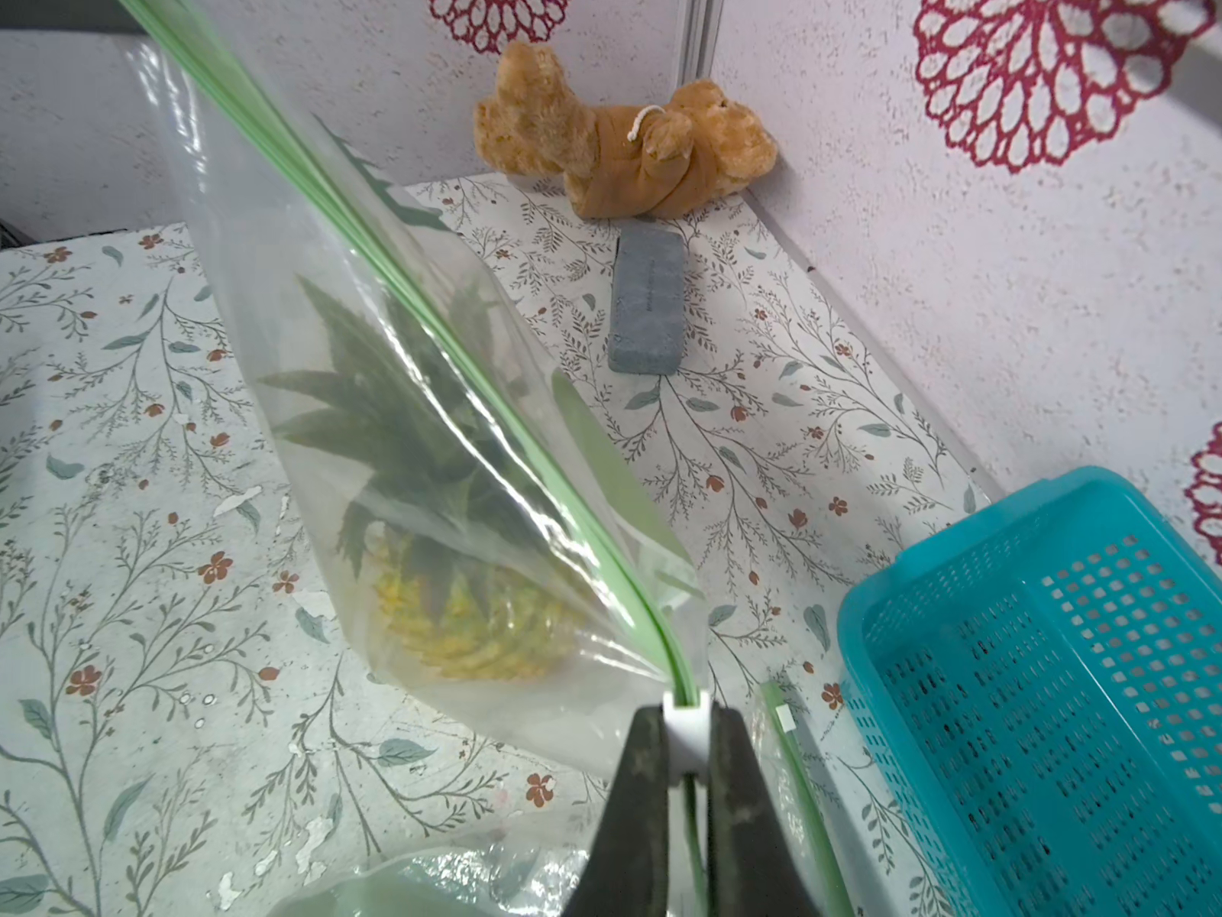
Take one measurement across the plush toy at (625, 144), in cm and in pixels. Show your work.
True size ~ 30.4 cm
Opposite edges: (476, 113), (765, 174)
Size in pixels = sqrt((765 - 476)**2 + (174 - 113)**2) = 295 px
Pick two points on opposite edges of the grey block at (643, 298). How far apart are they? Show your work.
True size ~ 6.7 cm
Opposite edges: (612, 296), (683, 301)
Size in pixels = sqrt((683 - 612)**2 + (301 - 296)**2) = 71 px
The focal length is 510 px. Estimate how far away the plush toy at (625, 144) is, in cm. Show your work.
Depth = focal length * true size / size in pixels = 510 * 30.4 / 295 = 52.6 cm
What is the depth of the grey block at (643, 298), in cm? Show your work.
Depth = focal length * true size / size in pixels = 510 * 6.7 / 71 = 48.1 cm
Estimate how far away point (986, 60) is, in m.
0.40
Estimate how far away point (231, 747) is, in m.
0.30
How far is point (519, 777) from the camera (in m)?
0.31
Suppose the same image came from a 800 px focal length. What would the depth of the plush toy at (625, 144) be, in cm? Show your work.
Depth = focal length * true size / size in pixels = 800 * 30.4 / 295 = 82.4 cm
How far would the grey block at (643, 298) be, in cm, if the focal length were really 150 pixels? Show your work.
Depth = focal length * true size / size in pixels = 150 * 6.7 / 71 = 14.2 cm
